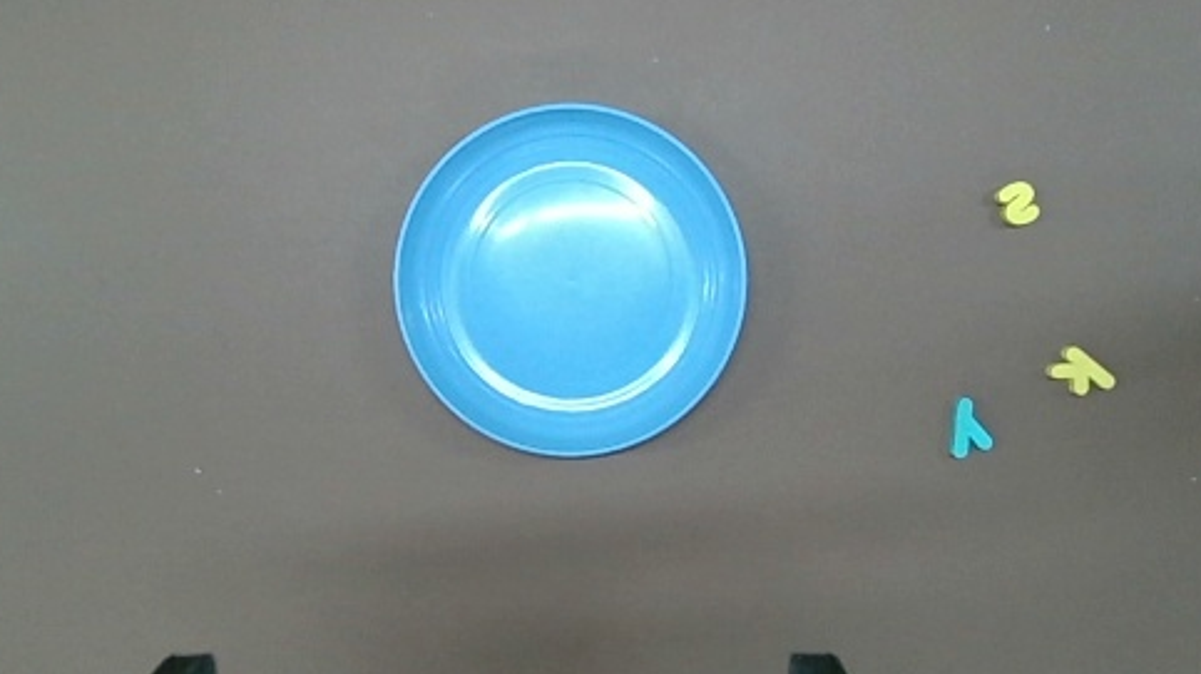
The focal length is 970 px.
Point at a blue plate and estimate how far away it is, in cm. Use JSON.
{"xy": [573, 262], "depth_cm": 55.6}
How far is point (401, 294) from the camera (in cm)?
54.4
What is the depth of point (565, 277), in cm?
55.6
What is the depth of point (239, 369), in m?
0.572
